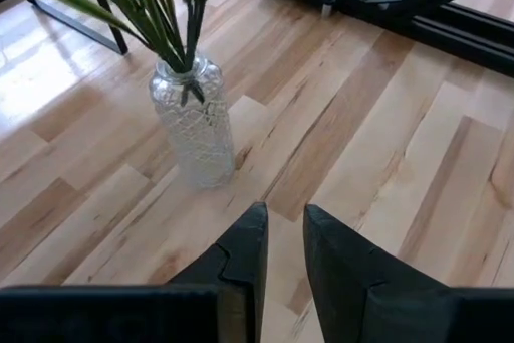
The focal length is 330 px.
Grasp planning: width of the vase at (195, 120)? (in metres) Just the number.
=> 0.049
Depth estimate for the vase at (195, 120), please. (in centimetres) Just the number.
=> 24.0
